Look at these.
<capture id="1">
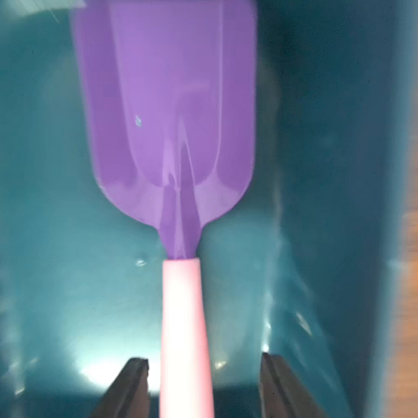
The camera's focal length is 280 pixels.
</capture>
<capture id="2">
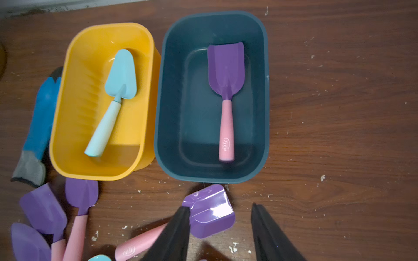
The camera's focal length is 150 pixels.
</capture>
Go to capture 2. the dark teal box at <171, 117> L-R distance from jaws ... left 7.7 cm
